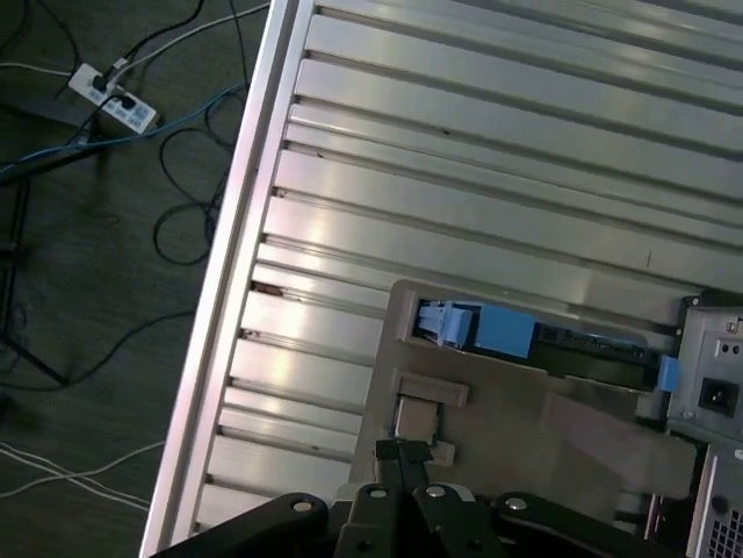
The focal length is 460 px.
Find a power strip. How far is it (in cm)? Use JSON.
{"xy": [110, 98], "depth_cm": 119.0}
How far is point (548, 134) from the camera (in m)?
0.390
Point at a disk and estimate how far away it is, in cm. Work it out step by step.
Pixel: (499, 333)
Endpoints: (479, 325), (531, 337)
Size in pixels = sqrt((531 - 479)^2 + (337 - 325)^2) = 53 px
Real size: about 2.6 cm
Distance = focal length * real size / size in pixels = 460 * 2.6 / 53 = 22.6 cm
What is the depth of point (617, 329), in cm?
37.8
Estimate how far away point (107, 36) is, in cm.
122.6
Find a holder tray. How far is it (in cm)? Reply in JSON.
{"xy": [557, 431], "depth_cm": 36.9}
